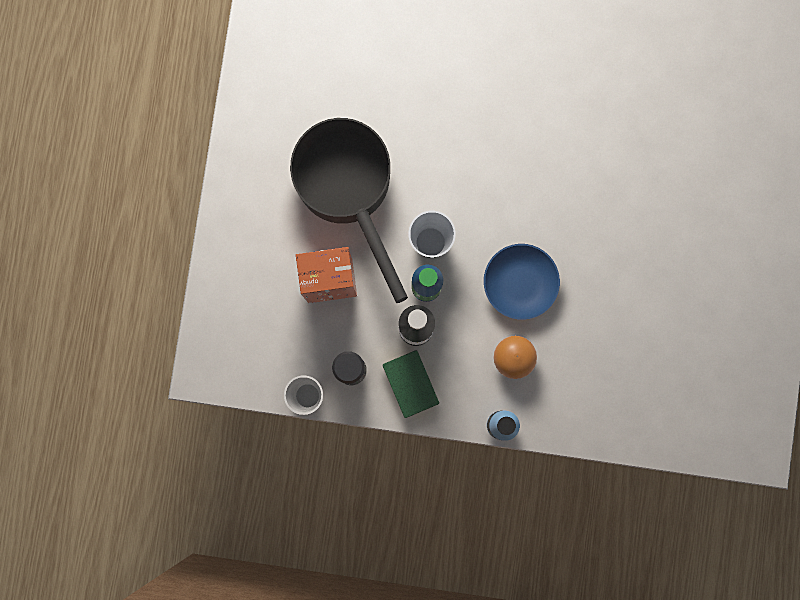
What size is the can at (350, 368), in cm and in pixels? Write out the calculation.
Real span ≈ 5.6 cm
Edge pixels: (334, 360), (364, 375)
Apparent span = sqrt((364 - 334)^2 + (375 - 360)^2) = 34 px
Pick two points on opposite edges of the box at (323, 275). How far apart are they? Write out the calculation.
Real span ≈ 8.7 cm
Edge pixels: (299, 279), (353, 271)
Apparent span = sqrt((353 - 299)^2 + (279 - 271)^2) = 55 px
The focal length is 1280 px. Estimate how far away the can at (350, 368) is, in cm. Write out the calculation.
Distance from the camera = focal length * real span / apparent span = 1280 * 5.6 / 34 = 210.8 cm
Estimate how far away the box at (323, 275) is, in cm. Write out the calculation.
Distance from the camera = focal length * real span / apparent span = 1280 * 8.7 / 55 = 202.5 cm
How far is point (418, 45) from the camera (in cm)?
227.6
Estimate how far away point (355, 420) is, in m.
2.217
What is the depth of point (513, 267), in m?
2.236
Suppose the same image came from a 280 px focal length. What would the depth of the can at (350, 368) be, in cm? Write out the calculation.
Distance from the camera = focal length * real span / apparent span = 280 * 5.6 / 34 = 46.1 cm
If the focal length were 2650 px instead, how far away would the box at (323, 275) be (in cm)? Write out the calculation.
Distance from the camera = focal length * real span / apparent span = 2650 * 8.7 / 55 = 419.2 cm
